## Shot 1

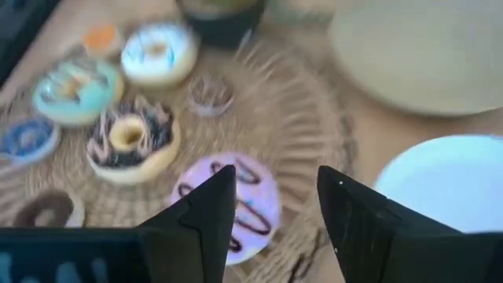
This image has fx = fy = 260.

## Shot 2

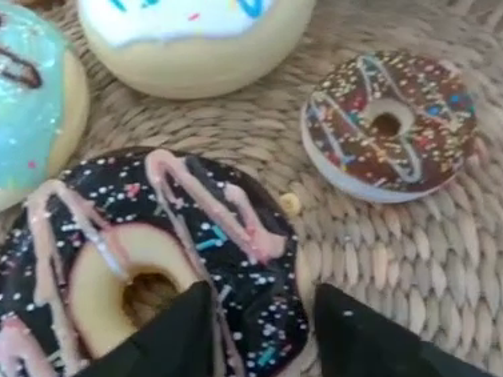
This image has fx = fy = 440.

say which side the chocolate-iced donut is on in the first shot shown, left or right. left
